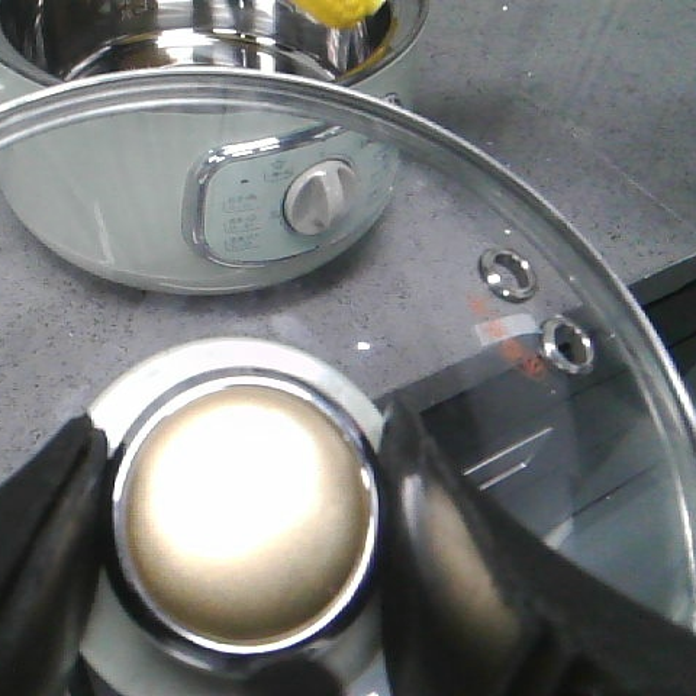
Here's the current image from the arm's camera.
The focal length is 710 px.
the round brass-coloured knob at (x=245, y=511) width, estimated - 0.037 metres
